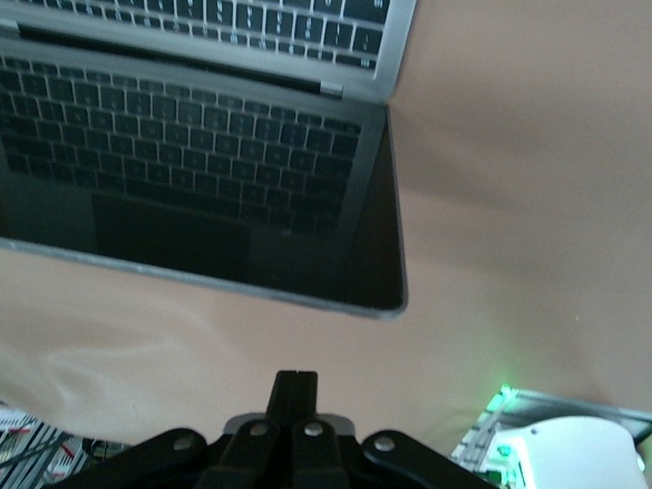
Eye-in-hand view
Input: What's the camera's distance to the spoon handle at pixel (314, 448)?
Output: no spoon handle in this image
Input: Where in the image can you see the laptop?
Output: (191, 159)
